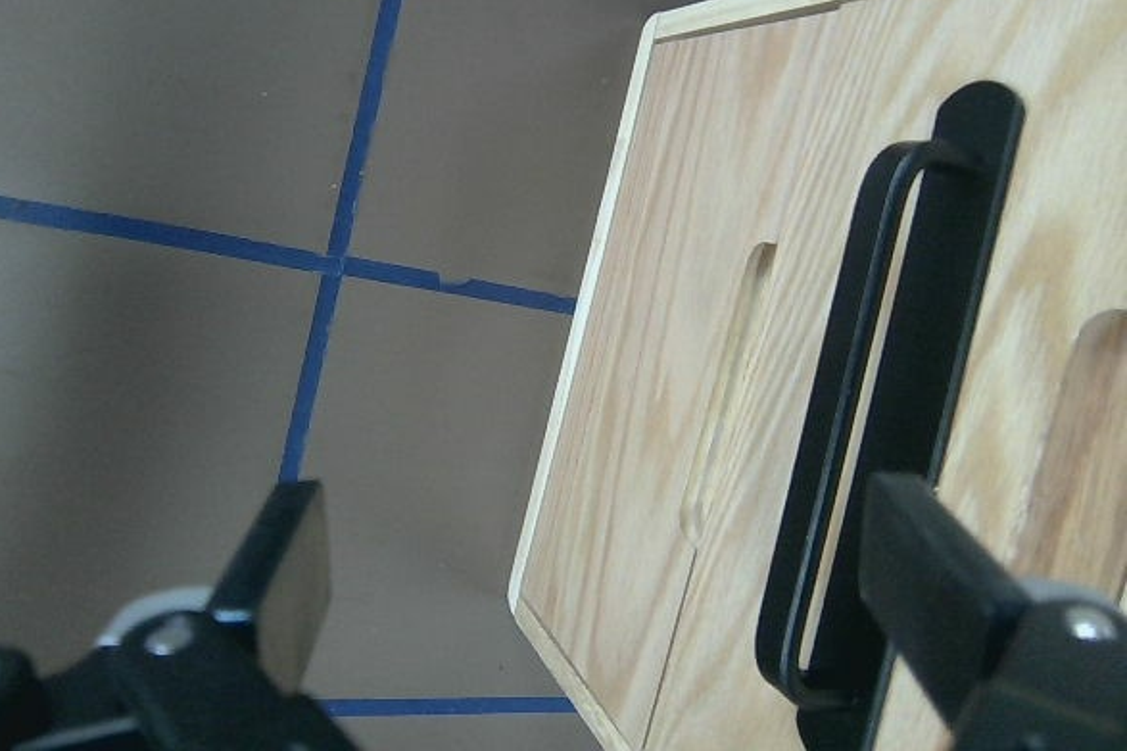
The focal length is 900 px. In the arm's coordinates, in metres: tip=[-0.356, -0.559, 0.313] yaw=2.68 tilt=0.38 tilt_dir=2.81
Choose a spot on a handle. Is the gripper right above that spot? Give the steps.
Handle: at (962, 164)
Going straight down, the gripper lands at: (341, 282)
Gap right in the picture ≈ 0.134 m
Gap up in the picture ≈ 0.056 m
Picture right, in the arm's axes = (cos(yaw), sin(yaw)) = (cos(2.68), sin(2.68)) = (-0.895, 0.445)
Picture up, in the arm's axes = (-sin(yaw), cos(yaw)) = (-0.445, -0.895)
Move = gap right × picture right + gap up × picture up = 0.134 × (-0.895, 0.445) + 0.056 × (-0.445, -0.895) = (-0.145, 0.010) m
Goal = tip + move = (-0.356, -0.559) + (-0.145, 0.010) = (-0.501, -0.549) m
Length of the move = √((-0.145)² + 0.010²) = 0.145 m
Lined up (within 0.02 m)? 0.145 ≥ 0.02, so no
